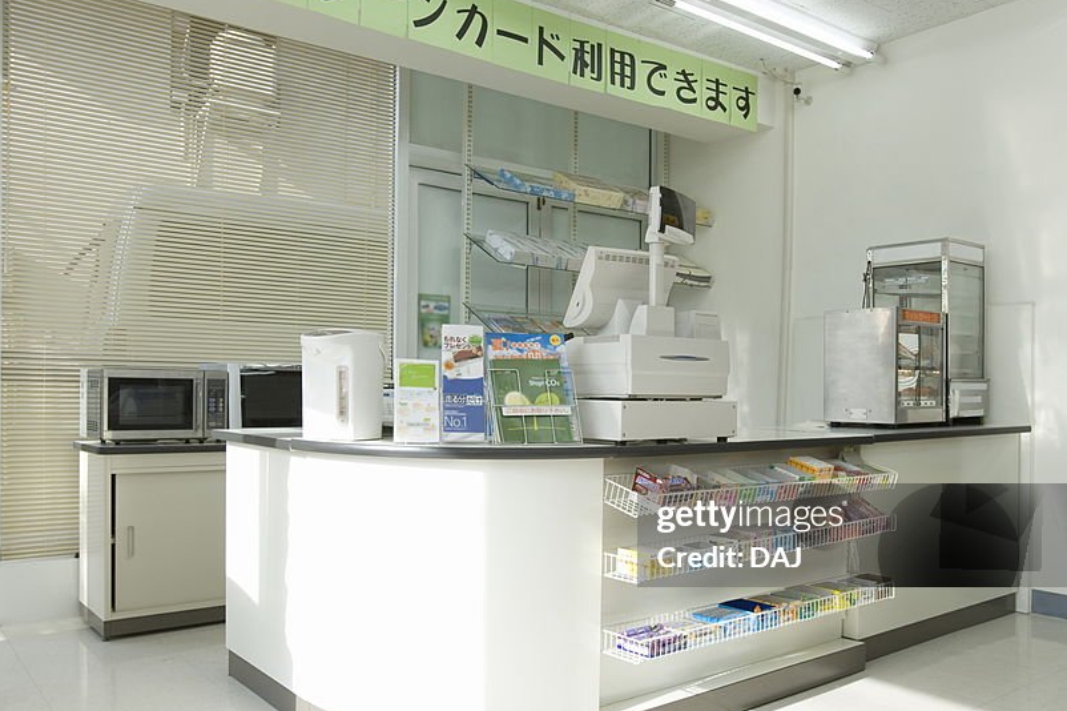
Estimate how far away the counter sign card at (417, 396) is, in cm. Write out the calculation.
Endpoints: (417, 359), (417, 443)
True size ≈ 29.0 cm
Size in the image = 443 - 359 = 84 px
Focal length ≈ 900 px
Depth = focal length · true size / size in the image = 900 · 29.0 / 84 = 310.7 cm
